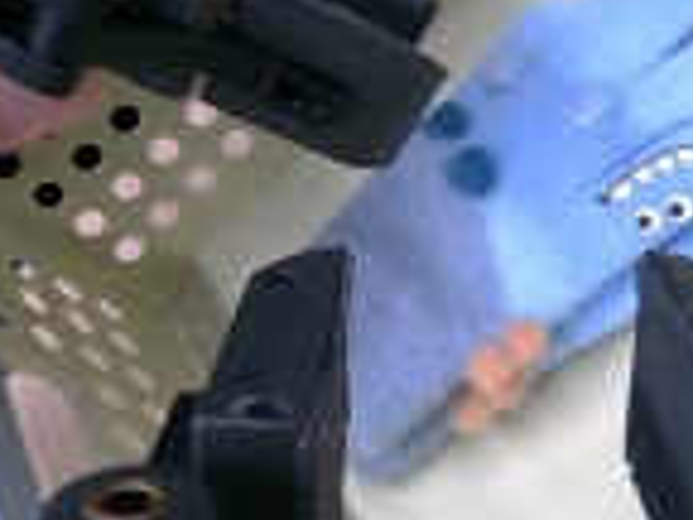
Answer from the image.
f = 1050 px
Operator: Is distance camera to point (382, 300) smaller than 0.1 m? Yes or no?
Robot: No
Operator: What's farther from the viewpoint: point (449, 406) or point (166, 195)?
Robot: Point (166, 195)
Operator: how far between point (166, 195) and point (421, 243)
A rough figure will do.
Robot: About 0.10 m
Operator: Which one's further back, point (69, 276) or point (421, 243)?
Robot: Point (69, 276)
Operator: Camera-to-point (546, 12) range? A rough figure will do.
Robot: About 0.27 m
Operator: Estimate how far from the lens point (363, 276) is. A rough figure will do.
Robot: About 0.25 m
